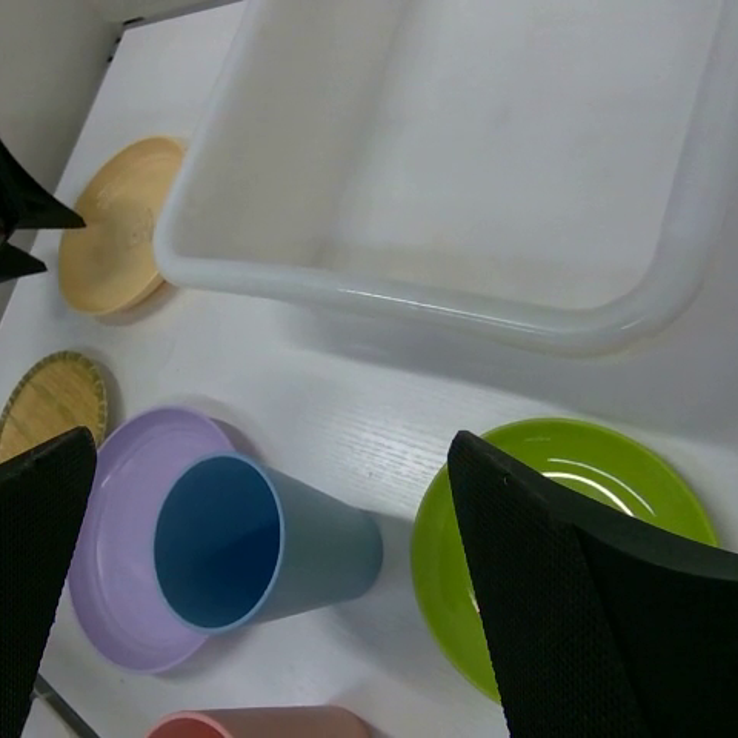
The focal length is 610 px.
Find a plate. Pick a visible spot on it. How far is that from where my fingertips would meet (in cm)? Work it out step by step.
Where the fingertips would meet: pixel (269, 442), depth ≈ 14.9 cm
Plate: pixel (128, 621), depth ≈ 47.8 cm
Ahead = object depth − fingertip depth = 47.8 − 14.9 = 32.9 cm
Right of the fingertips ≈ -12.6 cm
Down from the fingertips ≈ 18.6 cm
Straight-line distance = √(ahead² + right² + down²) = √(32.9² + (-12.6)² + 18.6²) = 39.8 cm
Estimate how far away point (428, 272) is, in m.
0.42
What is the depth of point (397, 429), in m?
0.40
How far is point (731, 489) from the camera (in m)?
0.29
